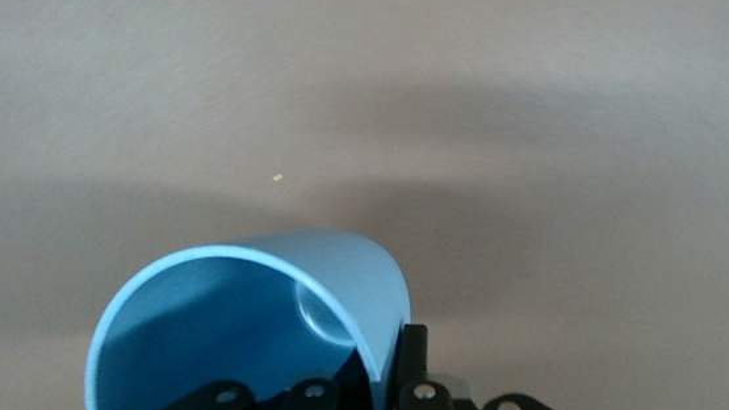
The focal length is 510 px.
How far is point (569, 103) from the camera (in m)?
0.29
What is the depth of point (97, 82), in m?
0.24
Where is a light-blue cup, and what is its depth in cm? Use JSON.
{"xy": [267, 313], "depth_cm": 20.1}
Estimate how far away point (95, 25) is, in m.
0.23
